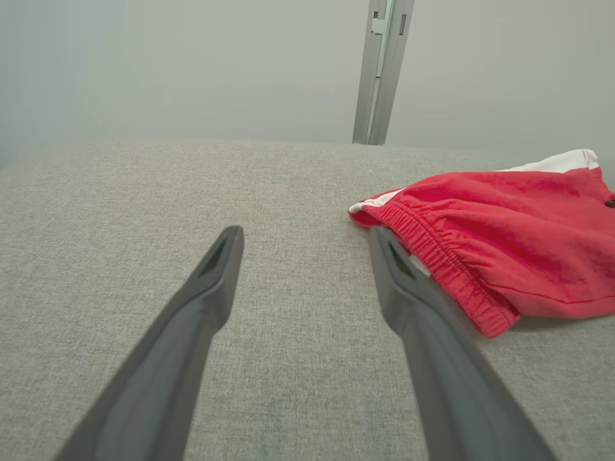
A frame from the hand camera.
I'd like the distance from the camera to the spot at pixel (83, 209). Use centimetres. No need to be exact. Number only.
28
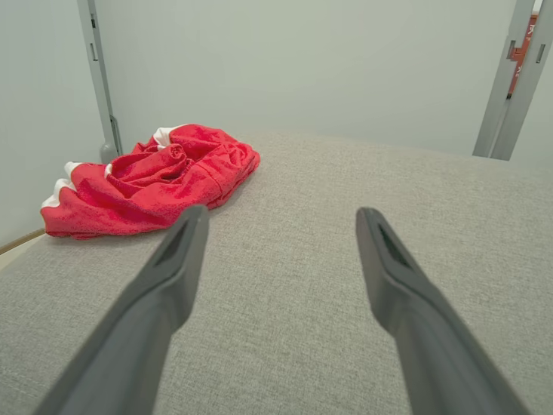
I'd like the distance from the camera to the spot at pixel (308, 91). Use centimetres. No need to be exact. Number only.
87
